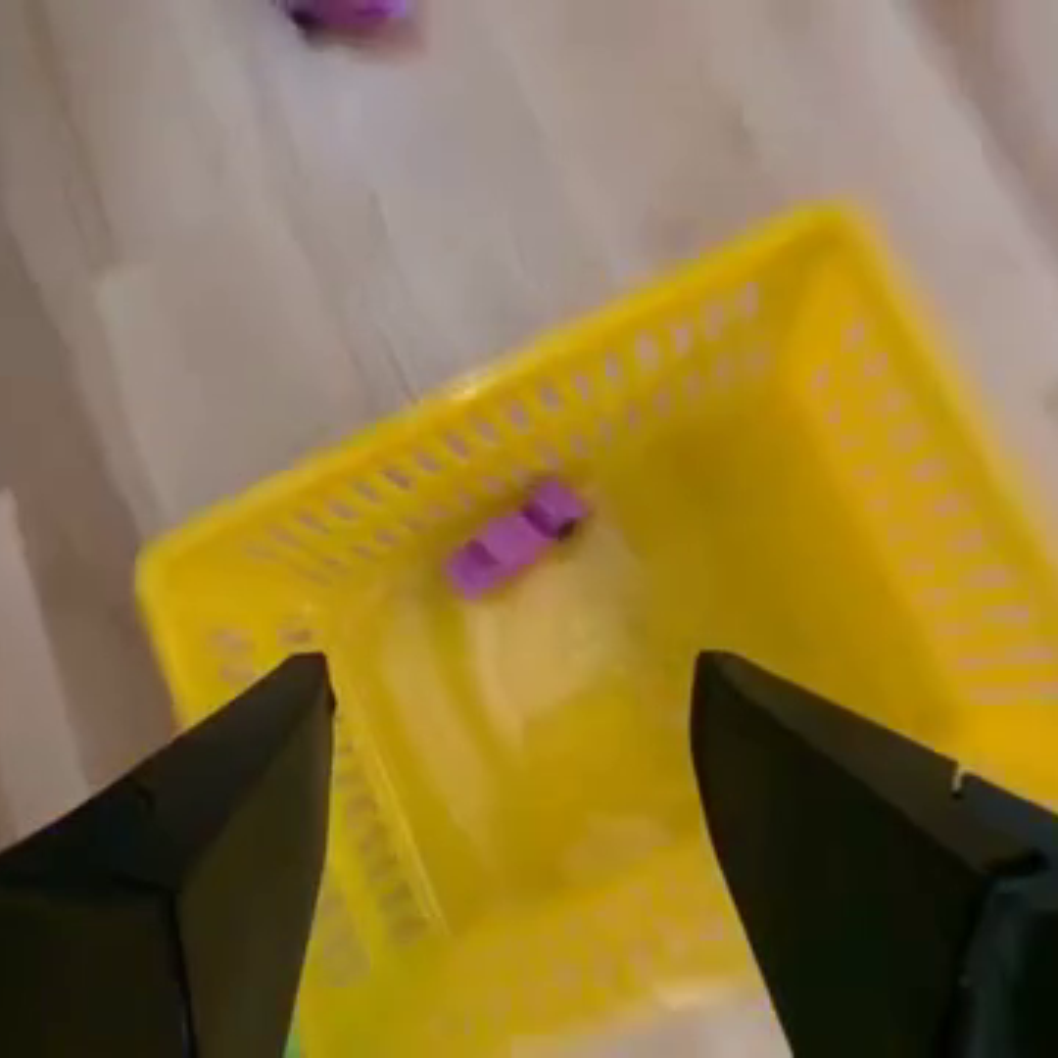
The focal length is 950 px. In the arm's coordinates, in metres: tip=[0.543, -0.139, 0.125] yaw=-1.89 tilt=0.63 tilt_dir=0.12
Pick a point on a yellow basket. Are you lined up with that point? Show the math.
Yellow basket: at (656, 589)
Where the gripper would land if lowered vertically: (631, 703)
Error right in the picture ~ 0.007 m
Error up in the picture ~ 0.026 m
Picture right, in the arm's axes = (cos(yaw), sin(yaw)) = (cos(-1.89), sin(-1.89)) = (-0.314, -0.949)
Picture up, in the arm's axes = (-sin(yaw), cos(yaw)) = (0.949, -0.314)
Move = error right * picture right + error up * picture up = 0.007 * (-0.314, -0.949) + 0.026 * (0.949, -0.314) = (0.022, -0.015) m
New position = tip + move = (0.543, -0.139) + (0.022, -0.015) = (0.565, -0.154) m
Distance to move = sqrt(0.022**2 + (-0.015)**2) = 0.027 m
Lined up (within 0.02 m)? 0.027 >= 0.02, so no
